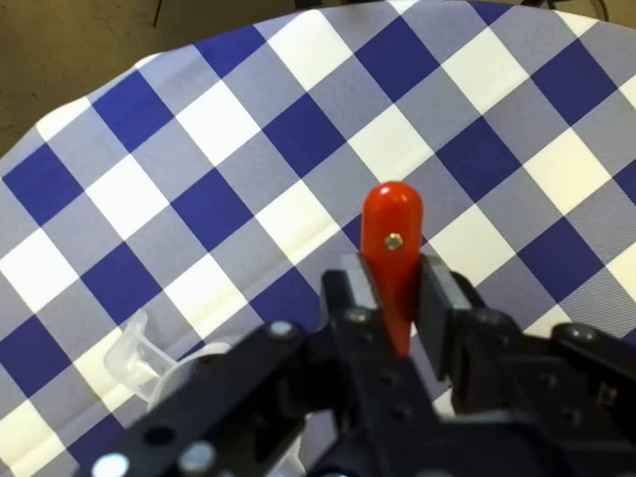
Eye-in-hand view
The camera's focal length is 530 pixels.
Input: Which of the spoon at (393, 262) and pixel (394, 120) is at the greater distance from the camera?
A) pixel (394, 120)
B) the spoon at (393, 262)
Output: A
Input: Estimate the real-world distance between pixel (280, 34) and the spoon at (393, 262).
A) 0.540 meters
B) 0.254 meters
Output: B
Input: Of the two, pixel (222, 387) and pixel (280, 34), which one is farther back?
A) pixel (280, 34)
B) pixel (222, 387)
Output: A
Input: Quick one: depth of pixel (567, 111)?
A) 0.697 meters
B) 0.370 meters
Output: B
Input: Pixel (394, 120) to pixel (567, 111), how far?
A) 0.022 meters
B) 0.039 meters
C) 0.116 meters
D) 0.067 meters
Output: C
